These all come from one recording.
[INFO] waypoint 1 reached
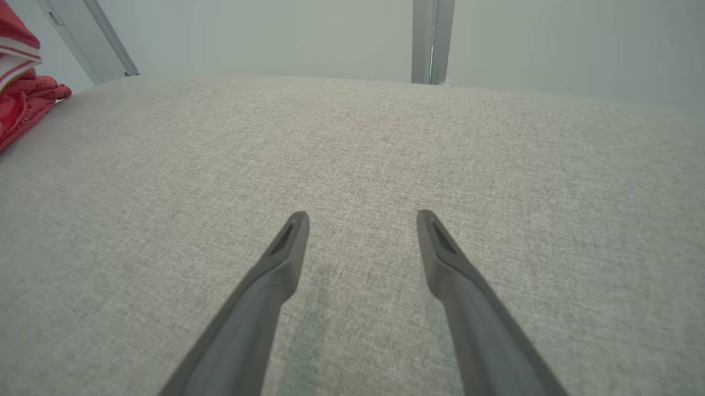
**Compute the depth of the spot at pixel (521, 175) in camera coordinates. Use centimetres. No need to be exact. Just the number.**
15

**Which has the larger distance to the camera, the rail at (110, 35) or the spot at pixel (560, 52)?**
rail at (110, 35)

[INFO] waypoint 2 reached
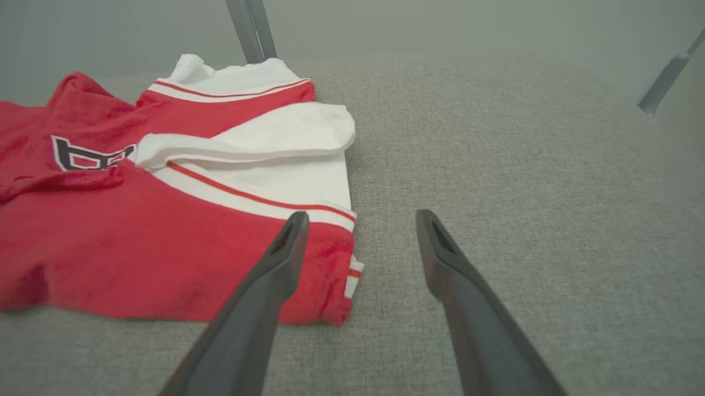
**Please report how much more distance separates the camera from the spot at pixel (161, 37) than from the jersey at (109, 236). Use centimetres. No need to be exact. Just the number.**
39

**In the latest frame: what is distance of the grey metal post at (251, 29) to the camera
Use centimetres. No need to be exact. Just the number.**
55

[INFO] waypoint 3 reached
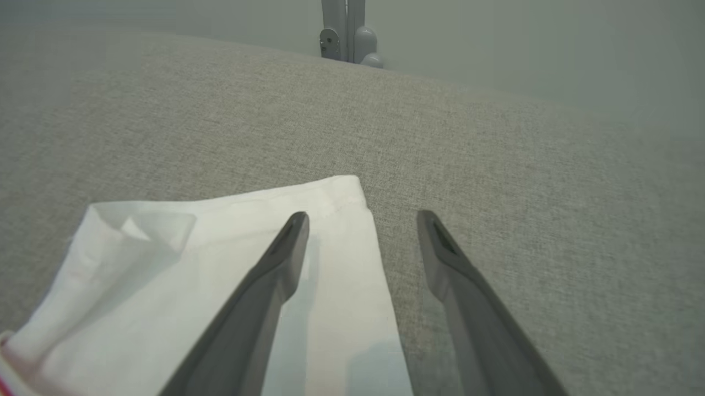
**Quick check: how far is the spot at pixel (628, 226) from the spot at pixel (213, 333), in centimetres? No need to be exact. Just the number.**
18

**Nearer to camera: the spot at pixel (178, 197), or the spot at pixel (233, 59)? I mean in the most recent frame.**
spot at pixel (178, 197)

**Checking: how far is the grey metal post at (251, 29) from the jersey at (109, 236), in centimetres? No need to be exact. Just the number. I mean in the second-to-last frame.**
54

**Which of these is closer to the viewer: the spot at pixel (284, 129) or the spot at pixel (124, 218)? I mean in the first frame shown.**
spot at pixel (124, 218)

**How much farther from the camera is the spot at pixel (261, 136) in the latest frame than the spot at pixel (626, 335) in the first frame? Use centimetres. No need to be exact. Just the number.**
6

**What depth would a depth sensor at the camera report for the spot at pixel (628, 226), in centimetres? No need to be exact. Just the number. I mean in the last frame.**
12

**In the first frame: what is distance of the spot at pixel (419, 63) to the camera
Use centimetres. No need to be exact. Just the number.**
52

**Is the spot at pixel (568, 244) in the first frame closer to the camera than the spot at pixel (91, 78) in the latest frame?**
yep

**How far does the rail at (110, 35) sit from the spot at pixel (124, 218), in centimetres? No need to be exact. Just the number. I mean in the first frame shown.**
93

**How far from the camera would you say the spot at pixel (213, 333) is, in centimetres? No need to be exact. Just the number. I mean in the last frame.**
6

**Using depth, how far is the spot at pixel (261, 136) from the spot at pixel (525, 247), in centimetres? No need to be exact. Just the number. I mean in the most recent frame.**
14

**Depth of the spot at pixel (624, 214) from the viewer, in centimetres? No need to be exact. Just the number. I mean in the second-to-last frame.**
16

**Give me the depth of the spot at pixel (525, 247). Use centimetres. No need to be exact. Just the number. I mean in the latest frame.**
12

